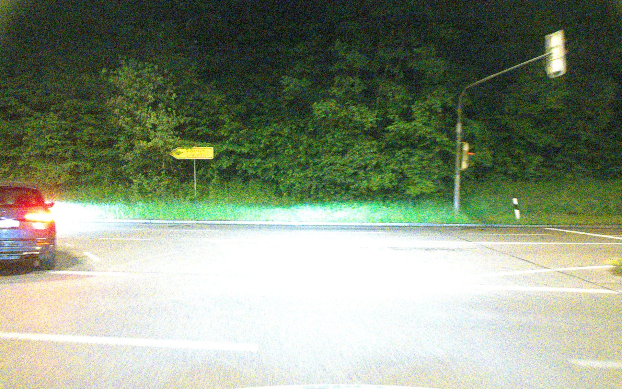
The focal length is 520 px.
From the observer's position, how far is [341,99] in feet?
80.4

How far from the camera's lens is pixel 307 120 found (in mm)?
25653

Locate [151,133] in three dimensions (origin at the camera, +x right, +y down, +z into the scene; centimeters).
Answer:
(-771, -258, 2443)

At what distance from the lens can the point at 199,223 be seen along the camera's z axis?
73.1ft

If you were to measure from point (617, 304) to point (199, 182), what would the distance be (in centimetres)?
2066

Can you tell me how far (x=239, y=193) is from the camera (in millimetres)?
25012

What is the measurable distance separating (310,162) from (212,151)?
456cm

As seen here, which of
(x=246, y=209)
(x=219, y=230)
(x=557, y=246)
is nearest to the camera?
(x=557, y=246)

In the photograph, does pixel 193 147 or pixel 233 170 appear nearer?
pixel 193 147

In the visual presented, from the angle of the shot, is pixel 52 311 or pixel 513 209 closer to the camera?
pixel 52 311

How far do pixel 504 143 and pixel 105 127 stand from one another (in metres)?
19.9

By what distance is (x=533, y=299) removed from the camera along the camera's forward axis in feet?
25.0

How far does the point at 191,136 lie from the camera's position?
84.8 ft

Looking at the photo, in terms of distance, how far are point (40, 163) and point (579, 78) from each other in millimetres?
26499

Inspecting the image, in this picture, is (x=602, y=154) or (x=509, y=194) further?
(x=602, y=154)

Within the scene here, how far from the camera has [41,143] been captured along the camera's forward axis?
2494cm

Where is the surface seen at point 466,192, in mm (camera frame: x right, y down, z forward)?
(7029, 47, 24529)

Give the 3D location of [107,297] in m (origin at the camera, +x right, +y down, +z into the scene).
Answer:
(-2.97, 1.44, 7.44)

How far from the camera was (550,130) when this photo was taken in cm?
2615

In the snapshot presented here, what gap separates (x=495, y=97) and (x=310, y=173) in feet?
37.8

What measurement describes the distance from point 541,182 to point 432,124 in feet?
27.3

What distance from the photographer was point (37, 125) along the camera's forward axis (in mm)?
24901

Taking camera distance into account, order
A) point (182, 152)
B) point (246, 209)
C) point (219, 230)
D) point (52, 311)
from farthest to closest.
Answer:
point (182, 152), point (246, 209), point (219, 230), point (52, 311)
